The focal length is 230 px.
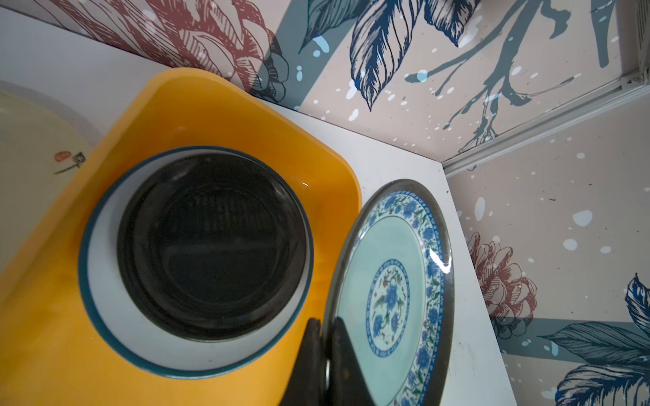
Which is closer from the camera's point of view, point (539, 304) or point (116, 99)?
point (116, 99)

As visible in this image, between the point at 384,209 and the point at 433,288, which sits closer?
the point at 384,209

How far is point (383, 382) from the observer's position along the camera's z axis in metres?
0.136

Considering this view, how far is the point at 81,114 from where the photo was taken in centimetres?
21.1

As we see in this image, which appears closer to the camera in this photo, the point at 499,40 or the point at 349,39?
the point at 349,39

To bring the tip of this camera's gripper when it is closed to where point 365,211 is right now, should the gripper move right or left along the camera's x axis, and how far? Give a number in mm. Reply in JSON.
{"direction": "right", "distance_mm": 21}

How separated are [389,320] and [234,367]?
0.407 feet

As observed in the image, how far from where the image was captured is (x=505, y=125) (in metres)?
0.586

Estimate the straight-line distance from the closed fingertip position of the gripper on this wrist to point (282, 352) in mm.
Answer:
198

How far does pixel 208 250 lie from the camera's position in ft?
0.646

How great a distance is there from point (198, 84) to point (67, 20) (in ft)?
0.509

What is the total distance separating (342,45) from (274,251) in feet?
0.905

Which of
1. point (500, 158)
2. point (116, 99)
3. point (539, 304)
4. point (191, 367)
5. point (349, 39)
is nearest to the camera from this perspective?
point (191, 367)

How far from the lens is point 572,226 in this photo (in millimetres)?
524

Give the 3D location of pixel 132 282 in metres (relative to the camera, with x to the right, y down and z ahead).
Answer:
(-0.128, 0.053, 0.153)

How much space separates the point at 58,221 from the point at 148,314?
7.3 centimetres

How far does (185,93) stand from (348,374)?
0.250 meters

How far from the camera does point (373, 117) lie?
478mm

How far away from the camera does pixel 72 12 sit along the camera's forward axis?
0.227 m

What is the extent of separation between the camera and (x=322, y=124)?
1.383 feet

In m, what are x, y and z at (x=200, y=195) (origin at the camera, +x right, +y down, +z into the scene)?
(-0.110, -0.002, 0.205)

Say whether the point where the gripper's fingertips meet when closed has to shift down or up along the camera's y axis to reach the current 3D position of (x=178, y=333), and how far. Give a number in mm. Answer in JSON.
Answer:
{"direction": "down", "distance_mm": 36}

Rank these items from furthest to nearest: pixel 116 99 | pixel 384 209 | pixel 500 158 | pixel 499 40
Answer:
pixel 500 158, pixel 499 40, pixel 116 99, pixel 384 209

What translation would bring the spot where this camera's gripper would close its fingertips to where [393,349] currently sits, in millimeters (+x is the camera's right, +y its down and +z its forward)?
(45, 39, 50)

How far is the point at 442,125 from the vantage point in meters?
0.554

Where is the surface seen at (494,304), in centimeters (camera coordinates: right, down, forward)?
(47.6, 27.9, 63.8)

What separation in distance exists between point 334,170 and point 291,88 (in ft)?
0.507
